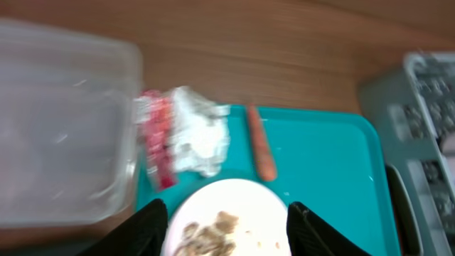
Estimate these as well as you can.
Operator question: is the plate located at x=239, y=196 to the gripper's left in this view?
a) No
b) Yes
a) No
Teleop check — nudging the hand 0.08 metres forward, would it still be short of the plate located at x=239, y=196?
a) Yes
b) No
a) Yes
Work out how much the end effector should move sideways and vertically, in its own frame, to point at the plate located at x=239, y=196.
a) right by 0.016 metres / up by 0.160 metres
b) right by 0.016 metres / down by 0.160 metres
b) right by 0.016 metres / down by 0.160 metres
